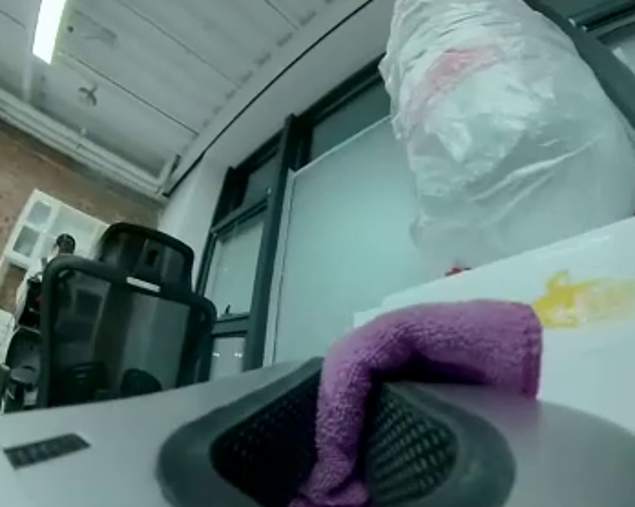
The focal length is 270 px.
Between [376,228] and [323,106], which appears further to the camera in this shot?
[323,106]

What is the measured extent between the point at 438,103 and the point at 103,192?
3289mm

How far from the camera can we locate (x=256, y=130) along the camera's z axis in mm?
2117

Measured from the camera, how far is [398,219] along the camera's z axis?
1.03 metres

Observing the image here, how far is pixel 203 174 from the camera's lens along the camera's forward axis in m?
2.34

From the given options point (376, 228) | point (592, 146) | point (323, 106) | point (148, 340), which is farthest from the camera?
point (323, 106)

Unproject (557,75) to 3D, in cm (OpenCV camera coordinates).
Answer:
(22.7, -16.4, 17.2)

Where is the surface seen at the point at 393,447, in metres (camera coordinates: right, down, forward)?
(0.023, 0.065, 0.081)

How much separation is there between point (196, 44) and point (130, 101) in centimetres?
91.7

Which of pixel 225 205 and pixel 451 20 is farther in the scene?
pixel 225 205

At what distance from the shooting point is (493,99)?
0.655ft

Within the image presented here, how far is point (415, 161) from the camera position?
27.9 cm

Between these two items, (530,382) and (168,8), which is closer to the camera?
(530,382)

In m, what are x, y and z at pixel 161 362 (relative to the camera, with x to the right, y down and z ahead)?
(-0.472, 0.334, 0.780)

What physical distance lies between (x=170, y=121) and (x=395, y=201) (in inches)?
91.21

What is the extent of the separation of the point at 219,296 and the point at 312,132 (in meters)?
1.34

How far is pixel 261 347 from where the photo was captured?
51.38 inches

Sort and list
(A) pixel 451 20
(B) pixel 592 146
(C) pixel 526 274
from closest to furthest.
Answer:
(C) pixel 526 274 < (B) pixel 592 146 < (A) pixel 451 20

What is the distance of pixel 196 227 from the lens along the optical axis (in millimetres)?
2177

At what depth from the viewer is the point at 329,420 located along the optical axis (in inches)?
3.69

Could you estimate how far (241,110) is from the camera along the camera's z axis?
1955 millimetres

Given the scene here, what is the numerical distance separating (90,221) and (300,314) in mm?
2400

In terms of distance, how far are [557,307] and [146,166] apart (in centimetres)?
339.7
